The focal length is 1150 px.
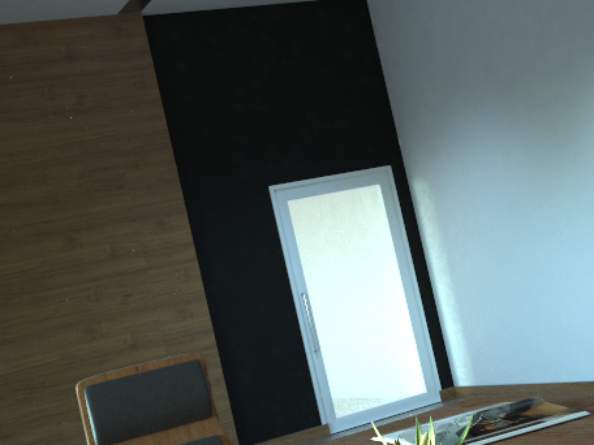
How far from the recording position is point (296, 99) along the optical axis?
33.0 feet

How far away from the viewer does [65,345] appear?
8.87 meters

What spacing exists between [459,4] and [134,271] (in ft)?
10.9

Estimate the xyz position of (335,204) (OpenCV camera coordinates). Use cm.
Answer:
(34, -15, 1008)

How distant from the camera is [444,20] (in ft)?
30.8

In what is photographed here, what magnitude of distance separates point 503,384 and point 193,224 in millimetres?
2888

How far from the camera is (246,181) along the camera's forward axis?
9758mm

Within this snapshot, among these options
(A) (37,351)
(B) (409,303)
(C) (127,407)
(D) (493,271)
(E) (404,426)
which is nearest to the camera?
(E) (404,426)

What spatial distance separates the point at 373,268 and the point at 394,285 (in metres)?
0.25

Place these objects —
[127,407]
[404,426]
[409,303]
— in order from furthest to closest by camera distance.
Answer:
[409,303], [127,407], [404,426]

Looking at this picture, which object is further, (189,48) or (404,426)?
(189,48)

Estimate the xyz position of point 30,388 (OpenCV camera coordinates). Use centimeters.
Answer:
(-196, 123, 873)

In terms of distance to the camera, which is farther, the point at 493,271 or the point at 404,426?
the point at 493,271

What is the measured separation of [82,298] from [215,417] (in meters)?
5.58

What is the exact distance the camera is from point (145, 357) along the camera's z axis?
29.9 feet

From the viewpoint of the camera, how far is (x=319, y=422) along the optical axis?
970 cm

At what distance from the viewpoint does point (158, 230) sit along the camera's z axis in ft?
30.5

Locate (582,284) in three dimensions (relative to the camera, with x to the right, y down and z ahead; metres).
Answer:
(2.10, 0.45, 8.34)

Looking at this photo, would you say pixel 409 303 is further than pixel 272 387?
Yes

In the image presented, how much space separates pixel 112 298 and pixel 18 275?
28.3 inches

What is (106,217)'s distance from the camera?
9.14 m

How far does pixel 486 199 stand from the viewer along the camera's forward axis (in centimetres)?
929

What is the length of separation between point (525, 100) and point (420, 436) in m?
6.88
